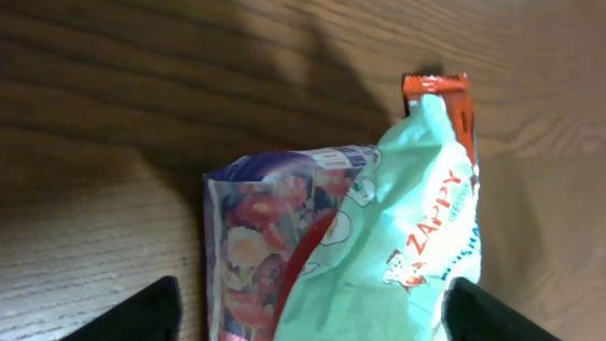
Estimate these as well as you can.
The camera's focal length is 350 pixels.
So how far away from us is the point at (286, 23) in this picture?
about 16.9 cm

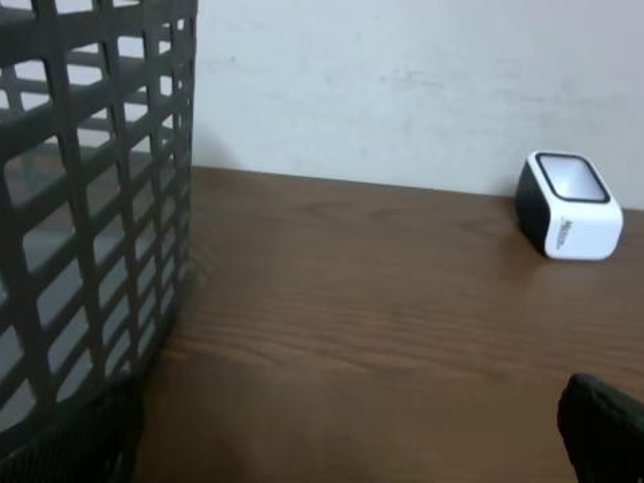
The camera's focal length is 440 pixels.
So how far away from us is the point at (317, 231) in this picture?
about 49.0 cm

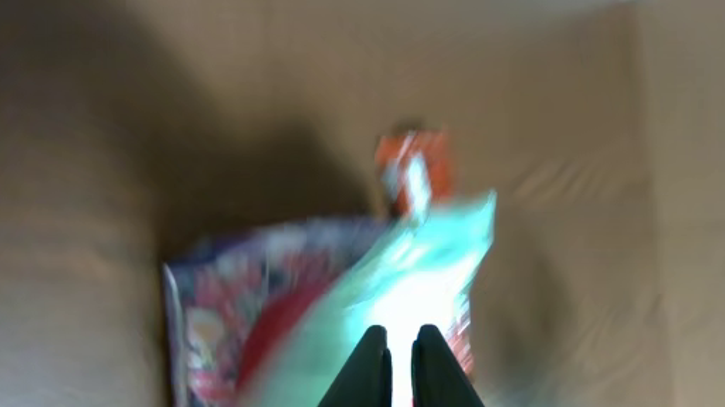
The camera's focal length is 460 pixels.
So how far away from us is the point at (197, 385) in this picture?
about 15.8 cm

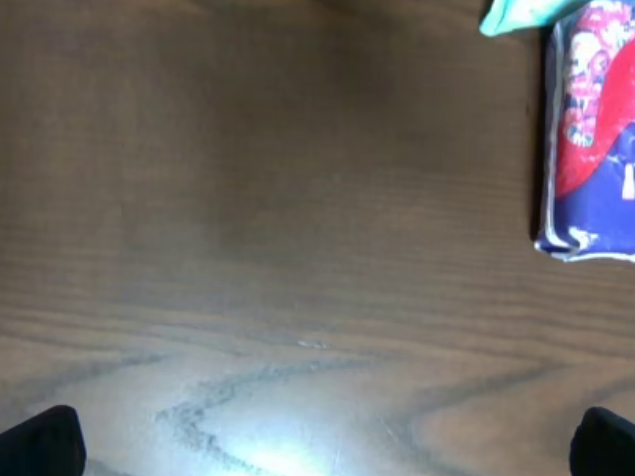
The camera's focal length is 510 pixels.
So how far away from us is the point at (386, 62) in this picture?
about 28.6 cm

